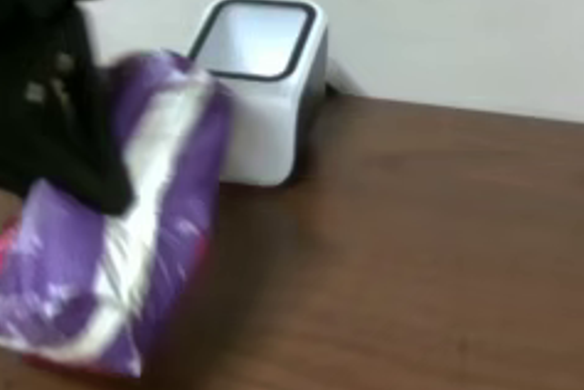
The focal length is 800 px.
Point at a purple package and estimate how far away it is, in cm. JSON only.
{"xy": [65, 290], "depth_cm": 30.0}
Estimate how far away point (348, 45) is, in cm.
60.7
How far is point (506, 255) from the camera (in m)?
0.437
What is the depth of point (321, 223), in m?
0.467
